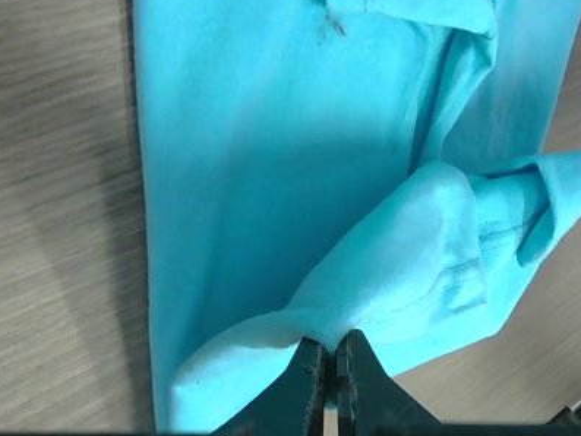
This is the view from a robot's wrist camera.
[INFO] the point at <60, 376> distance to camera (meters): 0.202
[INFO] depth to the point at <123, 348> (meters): 0.212
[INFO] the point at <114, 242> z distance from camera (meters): 0.193
